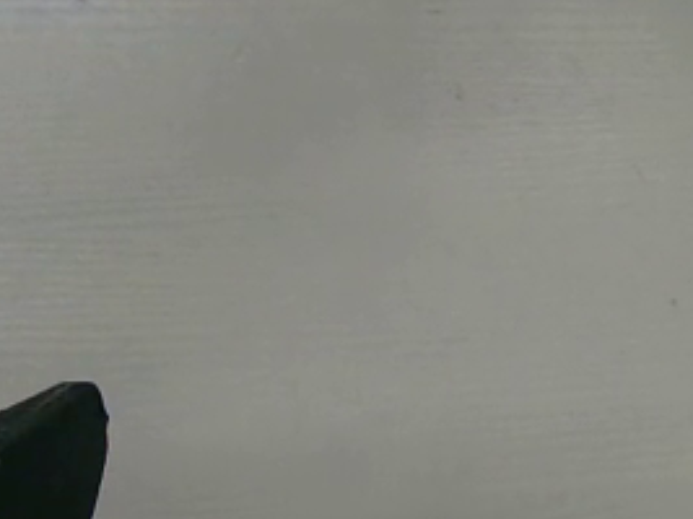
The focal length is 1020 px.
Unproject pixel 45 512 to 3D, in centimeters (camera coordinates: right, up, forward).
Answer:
(-3.8, -3.2, 13.2)

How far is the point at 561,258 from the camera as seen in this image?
0.325 m

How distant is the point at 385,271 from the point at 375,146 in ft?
0.125

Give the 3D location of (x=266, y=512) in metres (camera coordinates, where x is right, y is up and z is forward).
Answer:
(-0.024, -0.078, 0.313)

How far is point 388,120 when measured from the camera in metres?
0.311

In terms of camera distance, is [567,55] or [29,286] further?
[567,55]

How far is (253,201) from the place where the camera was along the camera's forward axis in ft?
1.000

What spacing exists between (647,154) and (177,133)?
0.150 metres

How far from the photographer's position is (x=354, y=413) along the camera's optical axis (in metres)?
0.315

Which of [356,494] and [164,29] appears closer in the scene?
[164,29]

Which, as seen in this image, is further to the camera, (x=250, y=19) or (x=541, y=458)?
(x=541, y=458)

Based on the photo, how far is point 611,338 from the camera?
330 millimetres

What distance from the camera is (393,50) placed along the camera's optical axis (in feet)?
1.015

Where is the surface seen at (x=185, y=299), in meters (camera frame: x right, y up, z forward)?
(-0.046, -0.012, 0.303)

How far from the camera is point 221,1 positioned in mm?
299

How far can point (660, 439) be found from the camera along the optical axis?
33.7 centimetres

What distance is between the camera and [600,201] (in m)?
0.326

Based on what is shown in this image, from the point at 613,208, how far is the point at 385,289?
80 mm

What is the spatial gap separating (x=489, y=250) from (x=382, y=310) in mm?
39

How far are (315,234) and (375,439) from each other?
0.067m

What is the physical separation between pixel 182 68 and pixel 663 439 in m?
0.197
